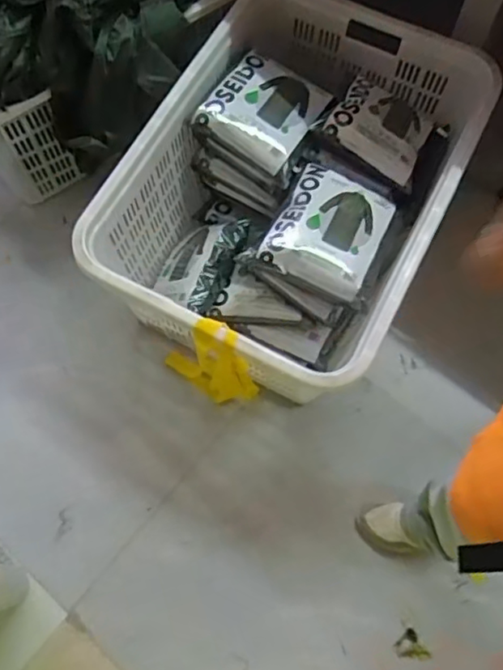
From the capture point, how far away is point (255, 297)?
4.265 feet

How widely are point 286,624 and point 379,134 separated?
3.365 feet

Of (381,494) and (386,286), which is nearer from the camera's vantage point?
(386,286)

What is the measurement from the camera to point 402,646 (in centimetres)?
120.4

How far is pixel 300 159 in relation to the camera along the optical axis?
4.130 ft

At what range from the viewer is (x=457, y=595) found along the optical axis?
1.231 m

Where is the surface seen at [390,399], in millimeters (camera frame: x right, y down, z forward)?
(318, 147, 1382)

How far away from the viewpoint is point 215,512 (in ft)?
4.227

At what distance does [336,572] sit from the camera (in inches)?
49.60

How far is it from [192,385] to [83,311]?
1.064 ft

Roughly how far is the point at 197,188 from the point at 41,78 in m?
0.438

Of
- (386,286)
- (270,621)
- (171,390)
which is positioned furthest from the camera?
(171,390)

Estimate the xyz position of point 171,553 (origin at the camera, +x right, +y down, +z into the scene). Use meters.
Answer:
(-0.168, 0.456, 1.261)

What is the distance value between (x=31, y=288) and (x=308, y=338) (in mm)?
689

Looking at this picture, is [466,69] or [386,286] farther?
[466,69]

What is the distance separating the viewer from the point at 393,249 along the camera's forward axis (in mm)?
1224

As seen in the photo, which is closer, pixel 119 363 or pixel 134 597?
pixel 134 597

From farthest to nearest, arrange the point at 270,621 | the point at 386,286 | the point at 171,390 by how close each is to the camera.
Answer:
the point at 171,390, the point at 270,621, the point at 386,286

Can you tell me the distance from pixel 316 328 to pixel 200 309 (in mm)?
254

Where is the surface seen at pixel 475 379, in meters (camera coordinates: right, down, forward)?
(0.514, 0.103, 1.392)

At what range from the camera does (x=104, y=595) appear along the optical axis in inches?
48.55

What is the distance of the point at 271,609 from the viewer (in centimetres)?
123.4

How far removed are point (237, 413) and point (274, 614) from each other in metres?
0.420
